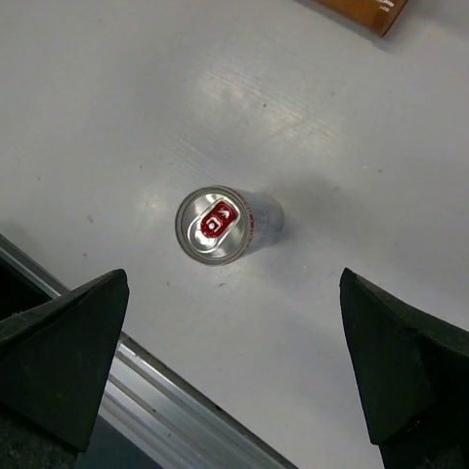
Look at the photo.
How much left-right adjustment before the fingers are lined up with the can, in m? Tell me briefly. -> That's 0.009 m to the left.
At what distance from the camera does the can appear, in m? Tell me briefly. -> The camera is 0.245 m from the can.
